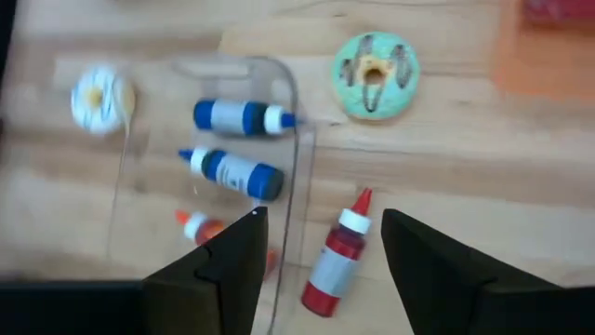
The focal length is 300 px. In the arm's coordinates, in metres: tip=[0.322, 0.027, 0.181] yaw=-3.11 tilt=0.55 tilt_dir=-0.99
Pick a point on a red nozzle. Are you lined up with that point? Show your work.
Red nozzle: at (360, 207)
Where the gripper would land: (370, 207)
Offset right in the image ≈ -0.009 m
Offset up in the image ≈ -0.001 m
Image right, in the arm's axes = (cos(yaw), sin(yaw)) = (cos(-3.11), sin(-3.11)) = (-1.000, -0.032)
Image up, in the arm's axes = (-sin(yaw), cos(yaw)) = (0.032, -1.000)
Move = offset right · image right + offset up · image up = -0.009 · (-1.000, -0.032) + (-0.001) · (0.032, -1.000) = (0.009, 0.001) m
New position = tip + move = (0.322, 0.027) + (0.009, 0.001) = (0.331, 0.028) m
Distance to move = √(0.009² + 0.001²) = 0.009 m
Lined up (within 0.02 m)? 0.009 < 0.02, so yes
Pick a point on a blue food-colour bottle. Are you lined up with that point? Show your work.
Blue food-colour bottle: at (251, 177)
Where the gripper would land: (370, 207)
Offset right in the image ≈ -0.110 m
Offset up in the image ≈ 0.028 m
Image right, in the arm's axes = (cos(yaw), sin(yaw)) = (cos(-3.11), sin(-3.11)) = (-1.000, -0.032)
Image up, in the arm's axes = (-sin(yaw), cos(yaw)) = (0.032, -1.000)
Move = offset right · image right + offset up · image up = -0.110 · (-1.000, -0.032) + 0.028 · (0.032, -1.000) = (0.111, -0.024) m
New position = tip + move = (0.322, 0.027) + (0.111, -0.024) = (0.433, 0.003) m
Distance to move = √(0.111² + (-0.024)²) = 0.114 m
Lined up (within 0.02 m)? 0.114 ≥ 0.02, so no
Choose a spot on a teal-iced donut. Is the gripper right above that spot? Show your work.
Teal-iced donut: at (376, 70)
Where the gripper would land: (370, 207)
Offset right in the image ≈ 0.010 m
Offset up in the image ≈ 0.128 m
Image right, in the arm's axes = (cos(yaw), sin(yaw)) = (cos(-3.11), sin(-3.11)) = (-1.000, -0.032)
Image up, in the arm's axes = (-sin(yaw), cos(yaw)) = (0.032, -1.000)
Move = offset right · image right + offset up · image up = 0.010 · (-1.000, -0.032) + 0.128 · (0.032, -1.000) = (-0.006, -0.128) m
New position = tip + move = (0.322, 0.027) + (-0.006, -0.128) = (0.316, -0.101) m
Distance to move = √((-0.006)² + (-0.128)²) = 0.128 m
Lined up (within 0.02 m)? 0.128 ≥ 0.02, so no
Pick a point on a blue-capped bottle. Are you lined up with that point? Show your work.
Blue-capped bottle: at (228, 116)
Where the gripper would land: (370, 207)
Offset right in the image ≈ -0.137 m
Offset up in the image ≈ 0.090 m
Image right, in the arm's axes = (cos(yaw), sin(yaw)) = (cos(-3.11), sin(-3.11)) = (-1.000, -0.032)
Image up, in the arm's axes = (-sin(yaw), cos(yaw)) = (0.032, -1.000)
Move = offset right · image right + offset up · image up = -0.137 · (-1.000, -0.032) + 0.090 · (0.032, -1.000) = (0.140, -0.086) m
New position = tip + move = (0.322, 0.027) + (0.140, -0.086) = (0.462, -0.059) m
Distance to move = √(0.140² + (-0.086)²) = 0.164 m
Lined up (within 0.02 m)? 0.164 ≥ 0.02, so no
